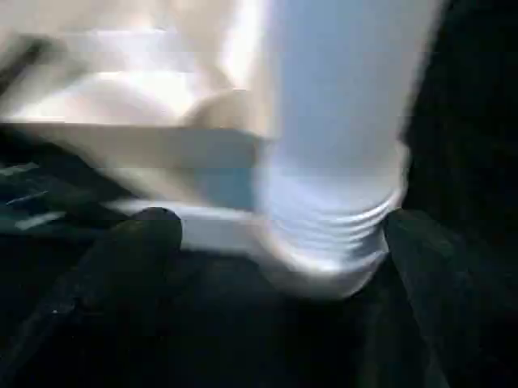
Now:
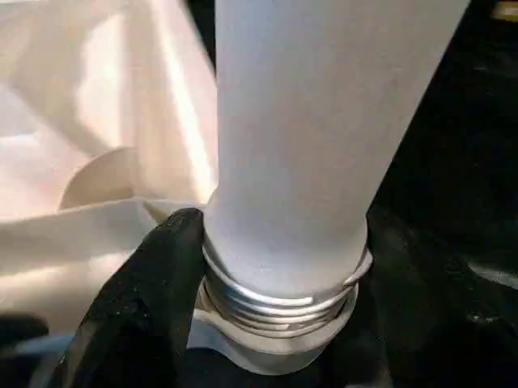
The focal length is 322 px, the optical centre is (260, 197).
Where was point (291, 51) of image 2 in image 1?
out of view
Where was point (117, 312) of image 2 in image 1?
on the gripper
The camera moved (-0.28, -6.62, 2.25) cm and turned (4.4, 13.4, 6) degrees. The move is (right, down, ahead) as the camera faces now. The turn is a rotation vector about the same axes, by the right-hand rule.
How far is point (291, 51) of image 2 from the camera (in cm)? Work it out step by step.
Match in image 1: out of view, so can't triangulate
Depth by eye ≈ 5.0 cm
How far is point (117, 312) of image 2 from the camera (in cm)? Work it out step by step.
Match in image 1: it moves with the camera, so can't triangulate
Depth by eye ≈ 5.9 cm
